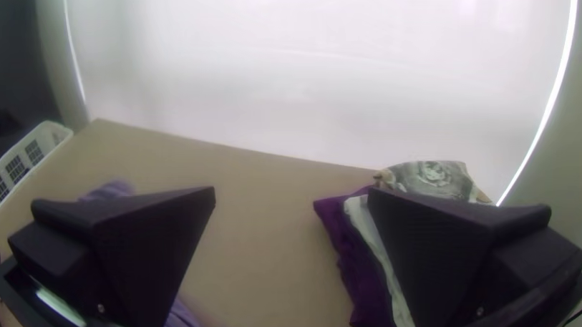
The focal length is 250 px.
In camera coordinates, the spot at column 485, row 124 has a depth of 51.0 centimeters.
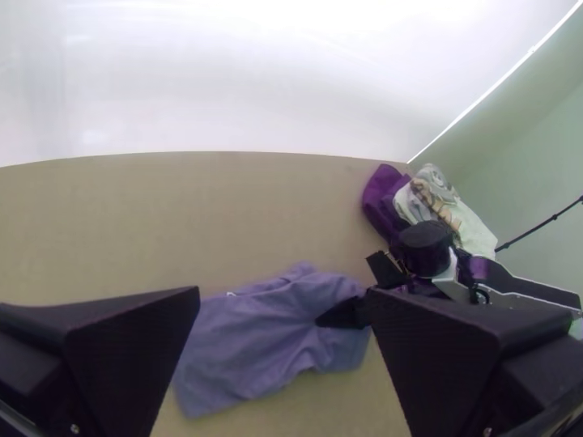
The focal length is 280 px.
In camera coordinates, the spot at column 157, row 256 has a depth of 36.9 centimeters.
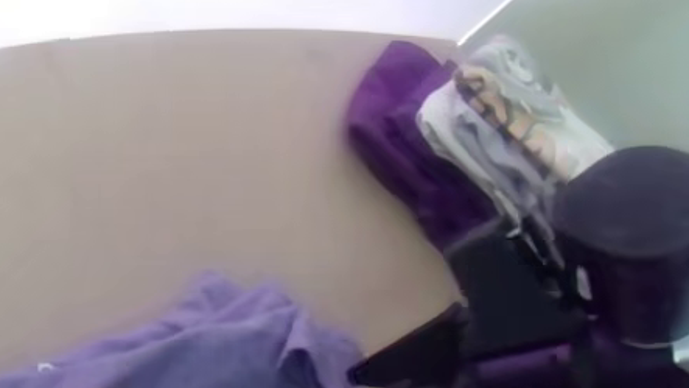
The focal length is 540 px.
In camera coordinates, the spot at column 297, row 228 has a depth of 46.8 centimeters.
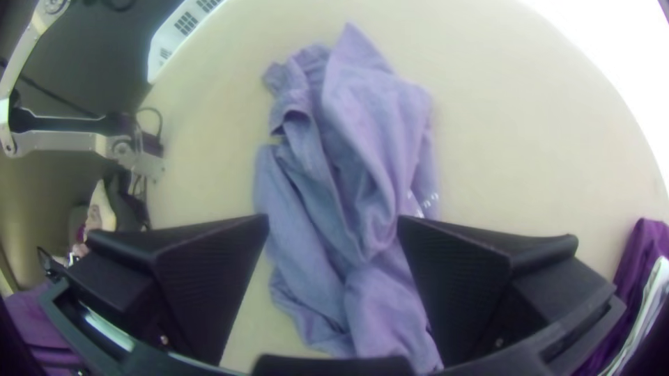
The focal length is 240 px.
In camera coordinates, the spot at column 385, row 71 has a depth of 25.0 centimeters.
